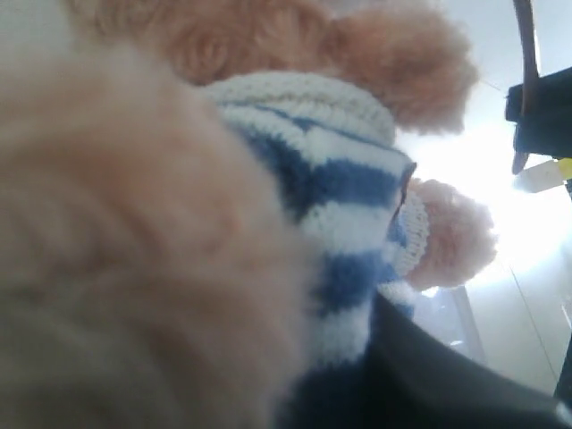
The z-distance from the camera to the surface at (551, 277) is 100.5 cm.
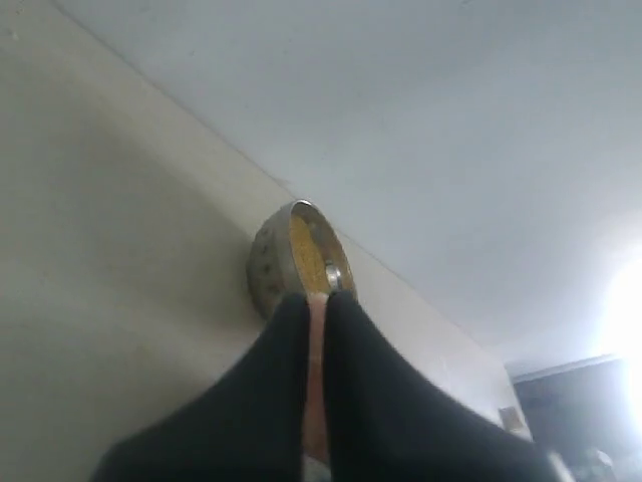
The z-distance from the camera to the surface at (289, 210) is 43.3 cm.
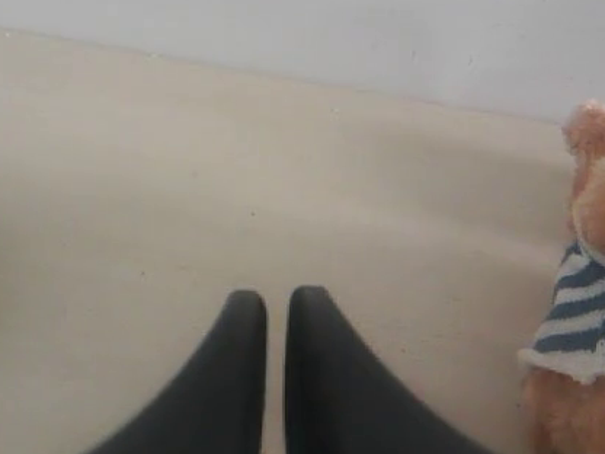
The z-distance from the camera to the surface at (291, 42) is 65.6 cm.
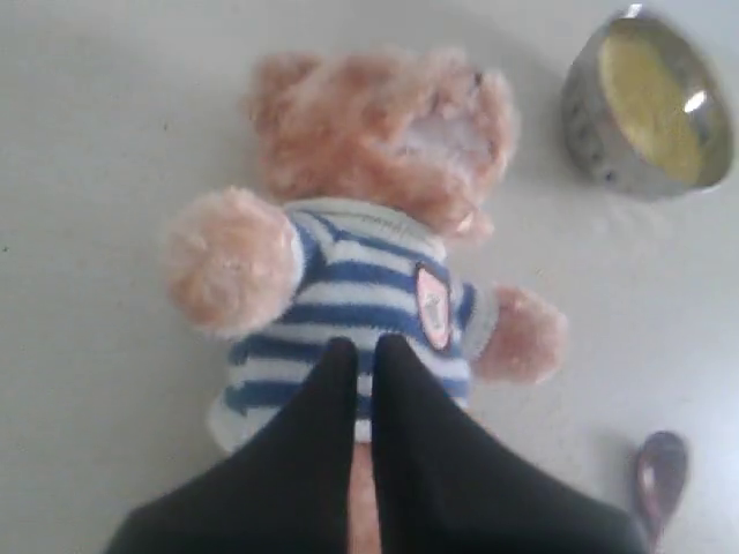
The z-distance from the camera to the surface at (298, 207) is 24.3 cm.
